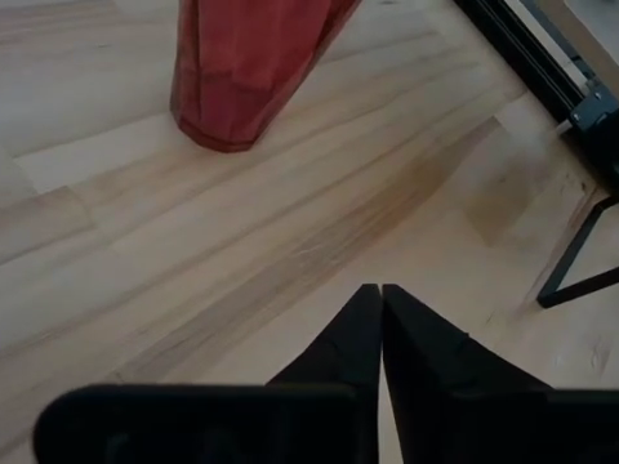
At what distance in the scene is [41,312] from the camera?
0.20 meters

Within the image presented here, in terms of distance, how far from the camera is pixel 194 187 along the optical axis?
0.25m

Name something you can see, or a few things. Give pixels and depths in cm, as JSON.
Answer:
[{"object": "tumbler", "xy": [245, 65], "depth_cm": 21.3}]

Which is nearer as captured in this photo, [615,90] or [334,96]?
[615,90]

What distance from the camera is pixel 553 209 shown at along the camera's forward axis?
1.350ft

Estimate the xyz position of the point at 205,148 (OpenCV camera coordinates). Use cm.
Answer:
(-6.5, -5.2, 27.0)

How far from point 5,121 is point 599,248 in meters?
0.51

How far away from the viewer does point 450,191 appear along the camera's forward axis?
353 mm

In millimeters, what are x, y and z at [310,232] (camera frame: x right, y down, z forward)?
(1, 1, 275)

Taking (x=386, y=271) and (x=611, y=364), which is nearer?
(x=386, y=271)

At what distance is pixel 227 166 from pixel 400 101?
0.19 m

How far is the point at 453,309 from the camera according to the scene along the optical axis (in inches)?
11.65

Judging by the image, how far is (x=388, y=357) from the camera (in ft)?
0.29

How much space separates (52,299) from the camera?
19.9cm

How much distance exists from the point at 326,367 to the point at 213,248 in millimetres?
188

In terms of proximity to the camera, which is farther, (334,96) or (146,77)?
(334,96)

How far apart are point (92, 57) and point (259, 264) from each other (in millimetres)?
164

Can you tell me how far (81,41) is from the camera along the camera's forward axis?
0.880 ft
